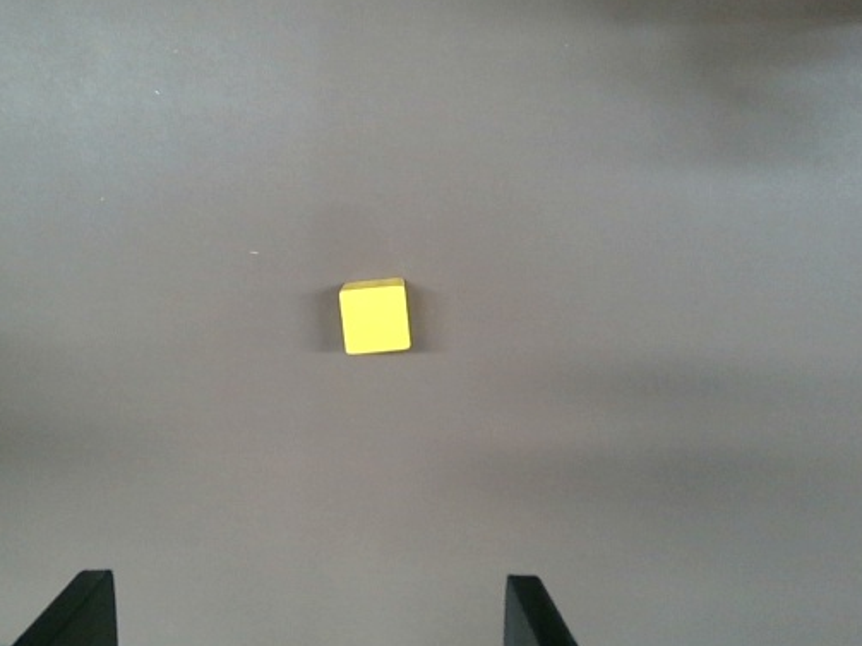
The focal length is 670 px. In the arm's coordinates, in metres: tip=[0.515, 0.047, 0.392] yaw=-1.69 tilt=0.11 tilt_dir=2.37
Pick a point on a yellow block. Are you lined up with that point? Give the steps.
Yellow block: pixel (374, 305)
Where the gripper would land: (371, 336)
Offset right in the picture ≈ 0.002 m
Offset up in the picture ≈ 0.023 m
Picture right, in the arm's axes = (cos(yaw), sin(yaw)) = (cos(-1.69), sin(-1.69)) = (-0.119, -0.993)
Picture up, in the arm's axes = (-sin(yaw), cos(yaw)) = (0.993, -0.119)
Move = offset right · picture right + offset up · picture up = 0.002 · (-0.119, -0.993) + 0.023 · (0.993, -0.119) = (0.023, -0.005) m
Goal = tip + move = (0.515, 0.047) + (0.023, -0.005) = (0.538, 0.042) m
Distance to move = √(0.023² + (-0.005)²) = 0.024 m
Lined up (within 0.02 m)? 0.024 ≥ 0.02, so no
